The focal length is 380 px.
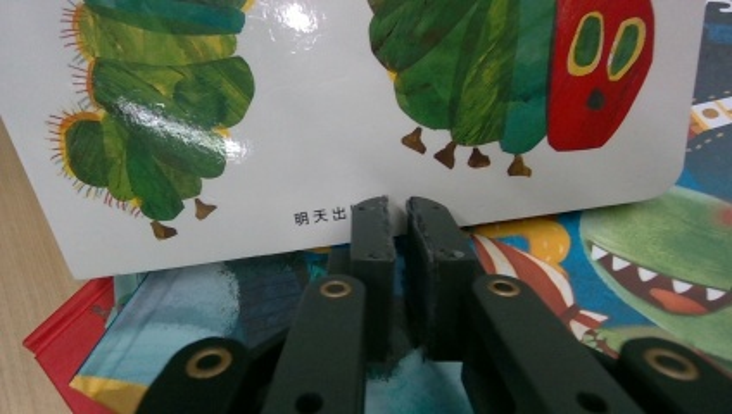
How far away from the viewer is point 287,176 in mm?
91

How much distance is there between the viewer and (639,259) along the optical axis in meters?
0.106

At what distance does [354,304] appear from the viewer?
6.1cm

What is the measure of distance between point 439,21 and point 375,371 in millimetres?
86

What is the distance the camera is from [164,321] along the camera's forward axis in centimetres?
11.4

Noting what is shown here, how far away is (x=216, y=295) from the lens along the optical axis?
11.6cm

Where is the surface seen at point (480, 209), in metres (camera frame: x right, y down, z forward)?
(0.030, 0.001, 0.096)

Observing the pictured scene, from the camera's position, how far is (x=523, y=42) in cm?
8.3

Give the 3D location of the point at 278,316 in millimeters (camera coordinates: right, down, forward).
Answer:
(-25, 32, 110)

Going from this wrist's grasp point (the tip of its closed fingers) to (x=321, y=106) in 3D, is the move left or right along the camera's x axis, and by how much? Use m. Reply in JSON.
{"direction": "left", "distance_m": 0.019}

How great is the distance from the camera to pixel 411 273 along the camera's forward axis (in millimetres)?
87

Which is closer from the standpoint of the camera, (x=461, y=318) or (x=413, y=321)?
(x=461, y=318)

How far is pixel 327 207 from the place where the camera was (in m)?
0.093

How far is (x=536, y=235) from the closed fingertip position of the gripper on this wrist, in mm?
43

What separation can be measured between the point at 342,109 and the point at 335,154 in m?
0.011

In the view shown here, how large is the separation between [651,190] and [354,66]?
3.70 inches

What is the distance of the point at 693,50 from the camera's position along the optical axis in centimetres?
10.0

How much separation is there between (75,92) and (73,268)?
46 mm

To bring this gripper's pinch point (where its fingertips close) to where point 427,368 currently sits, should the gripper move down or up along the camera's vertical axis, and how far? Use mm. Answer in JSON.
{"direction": "down", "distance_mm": 36}

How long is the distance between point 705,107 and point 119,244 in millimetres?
191

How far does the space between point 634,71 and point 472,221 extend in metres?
0.060

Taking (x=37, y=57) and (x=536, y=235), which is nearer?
(x=37, y=57)

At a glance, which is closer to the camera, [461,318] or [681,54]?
[461,318]

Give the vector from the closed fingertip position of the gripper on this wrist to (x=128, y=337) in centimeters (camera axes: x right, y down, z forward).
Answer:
(-8.0, 3.3, 0.0)

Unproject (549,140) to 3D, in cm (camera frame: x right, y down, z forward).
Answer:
(5.0, -1.8, 10.1)
